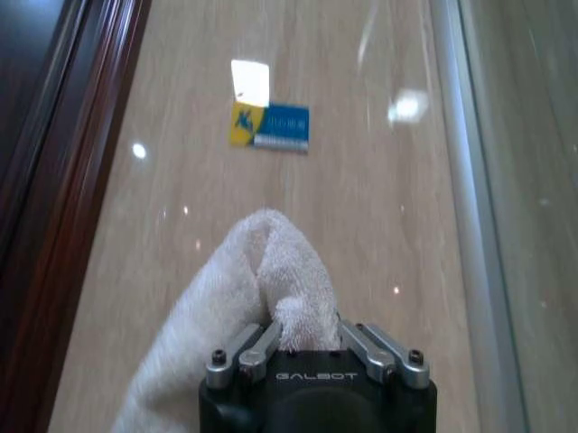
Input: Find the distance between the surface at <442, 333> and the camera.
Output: 36.5 cm.
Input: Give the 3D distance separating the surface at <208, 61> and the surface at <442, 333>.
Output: 45.4 cm.
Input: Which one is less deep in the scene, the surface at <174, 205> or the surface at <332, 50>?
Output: The surface at <174, 205>.
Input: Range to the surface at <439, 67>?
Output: 50.6 cm.
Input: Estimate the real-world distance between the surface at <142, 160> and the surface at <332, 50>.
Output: 33.1 cm.
